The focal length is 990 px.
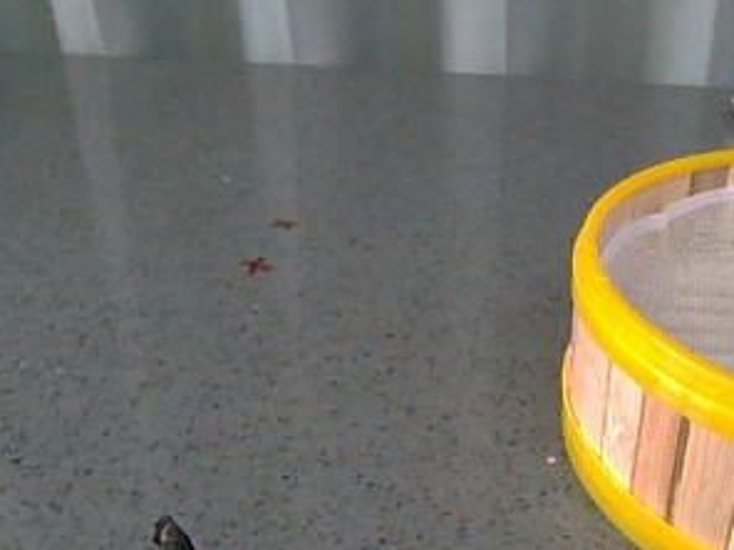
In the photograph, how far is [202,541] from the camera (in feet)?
0.952

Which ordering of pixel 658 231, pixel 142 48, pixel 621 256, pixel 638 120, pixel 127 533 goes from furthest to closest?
pixel 142 48, pixel 638 120, pixel 658 231, pixel 621 256, pixel 127 533

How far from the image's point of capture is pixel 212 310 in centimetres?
42.5

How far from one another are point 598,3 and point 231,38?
27.4 centimetres

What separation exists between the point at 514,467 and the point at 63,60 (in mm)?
607

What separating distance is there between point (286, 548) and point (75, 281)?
0.211 metres

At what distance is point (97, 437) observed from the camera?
0.343m

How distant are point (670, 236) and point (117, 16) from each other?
0.530 m

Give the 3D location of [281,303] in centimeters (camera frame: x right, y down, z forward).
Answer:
(-3.5, 1.3, 42.8)

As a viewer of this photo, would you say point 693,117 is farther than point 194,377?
Yes

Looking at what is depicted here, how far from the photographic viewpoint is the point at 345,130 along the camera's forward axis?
65.0 centimetres

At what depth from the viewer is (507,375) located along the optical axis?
0.367m

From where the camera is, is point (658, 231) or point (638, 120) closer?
point (658, 231)

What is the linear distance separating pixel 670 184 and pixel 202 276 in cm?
20.8

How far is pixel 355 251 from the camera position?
1.552 ft

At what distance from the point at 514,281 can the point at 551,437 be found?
0.123 meters

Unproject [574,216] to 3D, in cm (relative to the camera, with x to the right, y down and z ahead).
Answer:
(10.6, -3.0, 50.4)

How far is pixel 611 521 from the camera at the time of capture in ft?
0.930

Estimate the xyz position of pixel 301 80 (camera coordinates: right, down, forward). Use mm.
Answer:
(-45, -139, 755)

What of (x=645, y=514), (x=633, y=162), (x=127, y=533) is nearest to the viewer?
(x=645, y=514)

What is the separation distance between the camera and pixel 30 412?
36.0 centimetres

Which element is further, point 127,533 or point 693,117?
point 693,117

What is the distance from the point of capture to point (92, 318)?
42.2 cm
